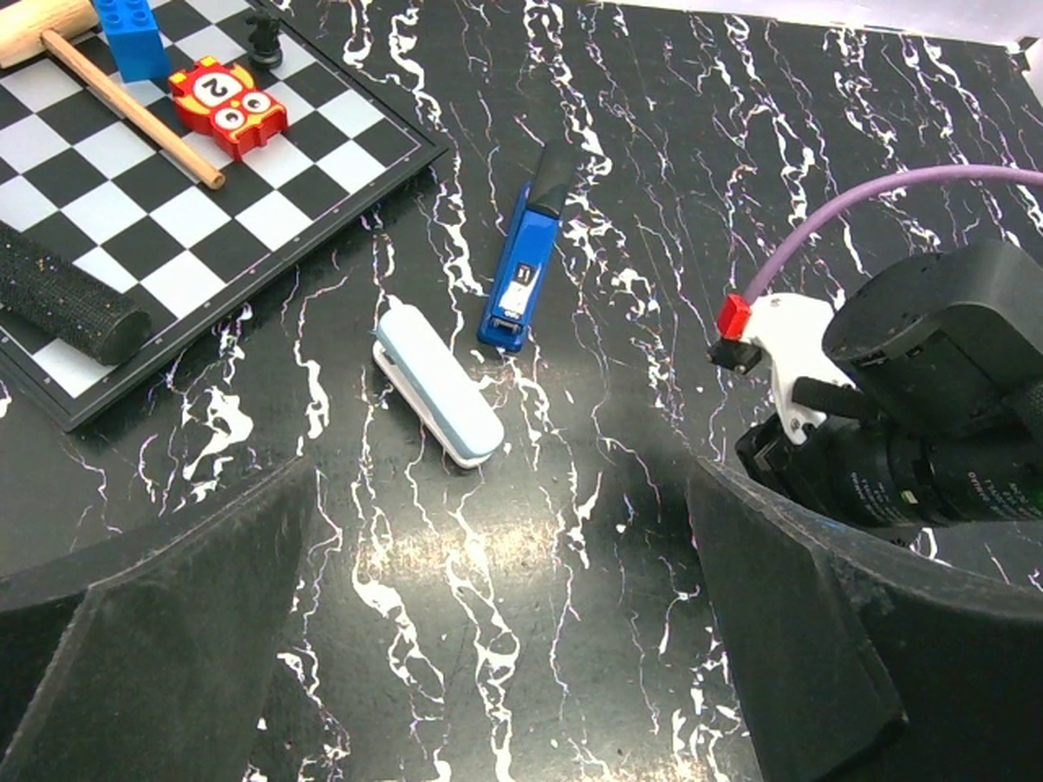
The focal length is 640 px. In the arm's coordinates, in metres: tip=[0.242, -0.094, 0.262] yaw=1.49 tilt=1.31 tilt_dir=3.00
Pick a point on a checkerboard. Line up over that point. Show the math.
Checkerboard: at (88, 188)
Where the gripper would land: (403, 598)
Offset right in the image ≈ -0.220 m
Offset up in the image ≈ 0.239 m
Image right, in the arm's axes = (cos(yaw), sin(yaw)) = (cos(1.49), sin(1.49)) = (0.081, 0.997)
Image up, in the arm's axes = (-sin(yaw), cos(yaw)) = (-0.997, 0.081)
Move = offset right × image right + offset up × image up = -0.220 × (0.081, 0.997) + 0.239 × (-0.997, 0.081) = (-0.256, -0.200) m
Goal = tip + move = (0.242, -0.094) + (-0.256, -0.200) = (-0.014, -0.294) m
Distance to move = √((-0.256)² + (-0.200)²) = 0.325 m
Lined up before moving (within 0.02 m)? 0.325 ≥ 0.02, so no
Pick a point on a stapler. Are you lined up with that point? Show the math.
Stapler: at (411, 354)
Where the gripper would land: (403, 598)
Offset right in the image ≈ -0.010 m
Offset up in the image ≈ 0.133 m
Image right, in the arm's axes = (cos(yaw), sin(yaw)) = (cos(1.49), sin(1.49)) = (0.081, 0.997)
Image up, in the arm's axes = (-sin(yaw), cos(yaw)) = (-0.997, 0.081)
Move = offset right × image right + offset up × image up = -0.010 × (0.081, 0.997) + 0.133 × (-0.997, 0.081) = (-0.133, 0.001) m
Goal = tip + move = (0.242, -0.094) + (-0.133, 0.001) = (0.109, -0.093) m
Distance to move = √((-0.133)² + 0.001²) = 0.133 m
Lined up (within 0.02 m)? 0.133 ≥ 0.02, so no
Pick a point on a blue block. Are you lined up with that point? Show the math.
Blue block: at (142, 39)
Where the gripper would land: (403, 598)
Offset right in the image ≈ -0.204 m
Offset up in the image ≈ 0.339 m
Image right, in the arm's axes = (cos(yaw), sin(yaw)) = (cos(1.49), sin(1.49)) = (0.081, 0.997)
Image up, in the arm's axes = (-sin(yaw), cos(yaw)) = (-0.997, 0.081)
Move = offset right × image right + offset up × image up = -0.204 × (0.081, 0.997) + 0.339 × (-0.997, 0.081) = (-0.355, -0.176) m
Goal = tip + move = (0.242, -0.094) + (-0.355, -0.176) = (-0.113, -0.270) m
Distance to move = √((-0.355)² + (-0.176)²) = 0.396 m
Lined up (within 0.02 m)? 0.396 ≥ 0.02, so no
